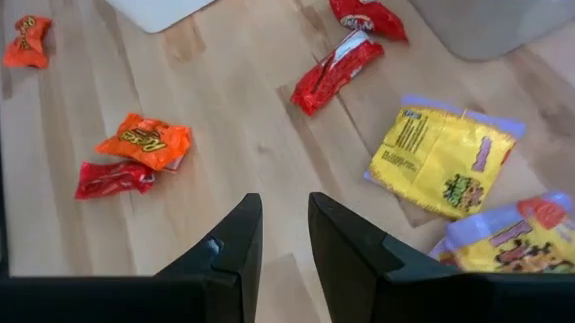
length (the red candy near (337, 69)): 0.078 m
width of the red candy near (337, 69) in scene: 0.026 m
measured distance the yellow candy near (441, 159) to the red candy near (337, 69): 0.104 m
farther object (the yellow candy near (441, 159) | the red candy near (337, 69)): the red candy
